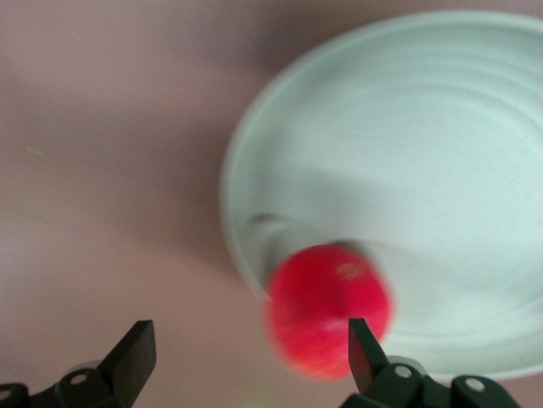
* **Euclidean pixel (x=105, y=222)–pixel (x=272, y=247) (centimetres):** 17.8
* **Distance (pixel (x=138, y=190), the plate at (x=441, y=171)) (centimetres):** 22.9
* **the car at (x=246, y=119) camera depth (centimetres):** can't see any car
